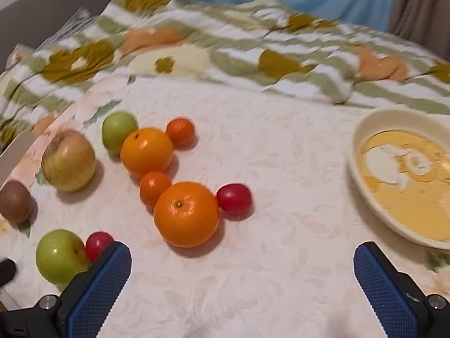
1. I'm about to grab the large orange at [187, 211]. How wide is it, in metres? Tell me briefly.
The large orange at [187, 211] measures 0.056 m across.
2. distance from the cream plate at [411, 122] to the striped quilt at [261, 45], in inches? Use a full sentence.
The actual distance between the cream plate at [411, 122] and the striped quilt at [261, 45] is close to 24.1 in.
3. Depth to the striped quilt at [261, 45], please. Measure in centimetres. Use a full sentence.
The striped quilt at [261, 45] lies at roughly 78.3 cm from the camera.
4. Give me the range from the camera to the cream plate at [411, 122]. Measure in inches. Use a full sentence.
The z-distance from the camera to the cream plate at [411, 122] is 11.8 in.
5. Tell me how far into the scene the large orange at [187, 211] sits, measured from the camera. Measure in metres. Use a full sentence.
The distance from the camera to the large orange at [187, 211] is 0.210 m.
